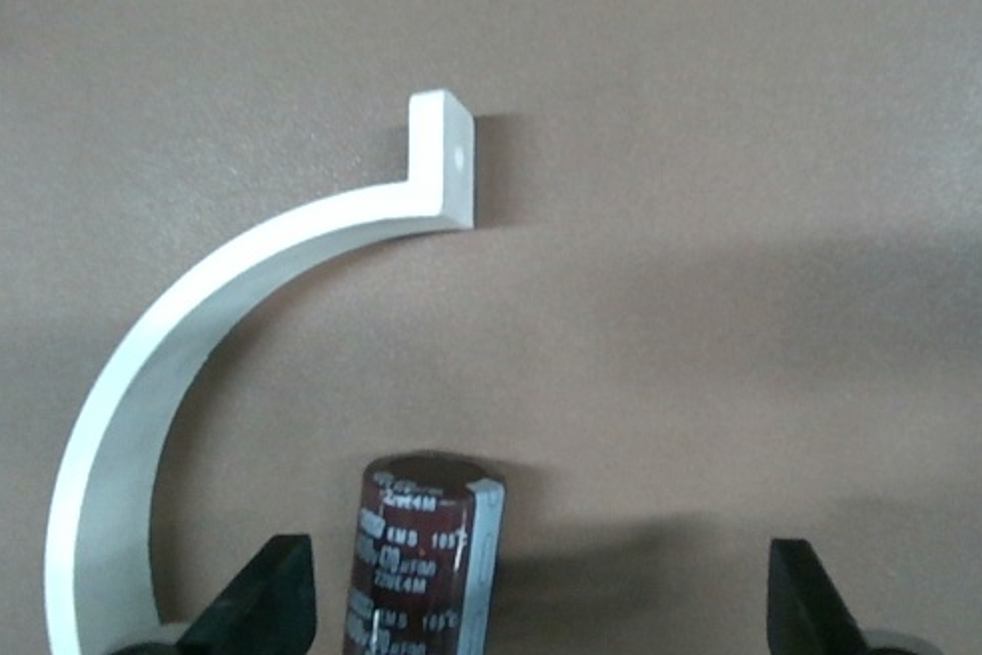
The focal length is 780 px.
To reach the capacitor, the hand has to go left.
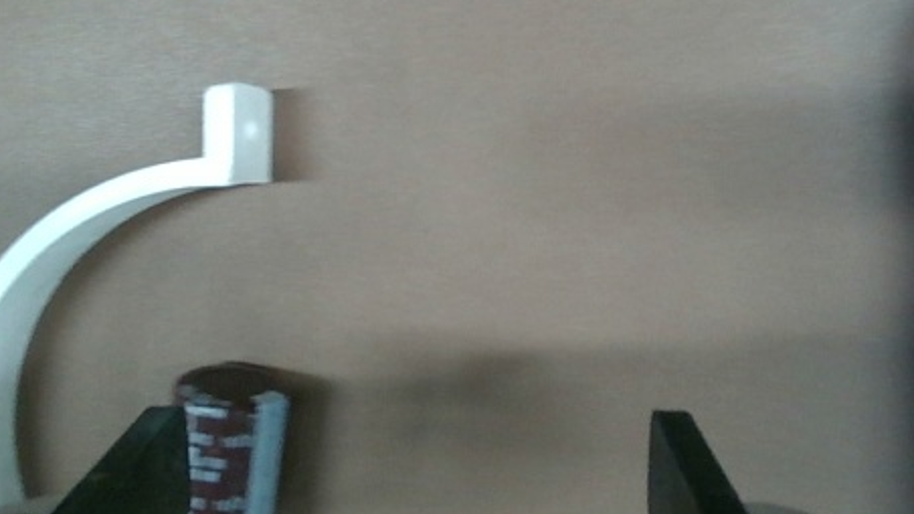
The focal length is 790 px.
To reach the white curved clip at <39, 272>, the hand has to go left.
